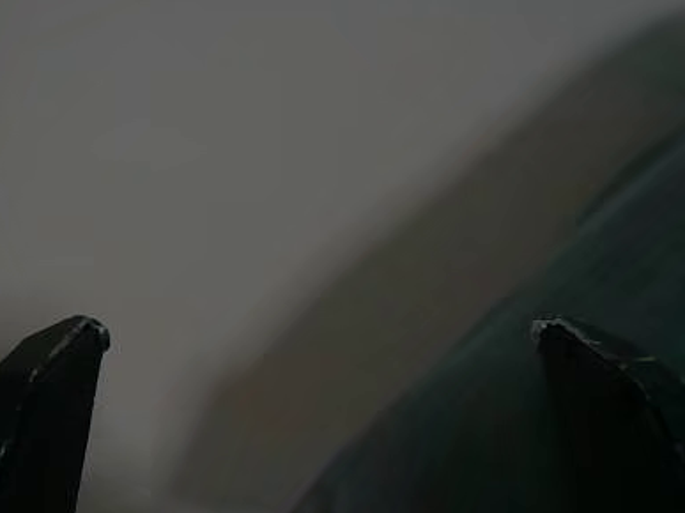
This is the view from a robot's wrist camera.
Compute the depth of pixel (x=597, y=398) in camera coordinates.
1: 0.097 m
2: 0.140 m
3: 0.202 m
1
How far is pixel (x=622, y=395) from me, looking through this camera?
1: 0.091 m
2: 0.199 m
1
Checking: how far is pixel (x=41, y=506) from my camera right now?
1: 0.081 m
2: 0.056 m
1
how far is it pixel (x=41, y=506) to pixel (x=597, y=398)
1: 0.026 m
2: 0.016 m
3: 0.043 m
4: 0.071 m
4
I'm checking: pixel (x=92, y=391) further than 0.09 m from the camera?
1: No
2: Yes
2
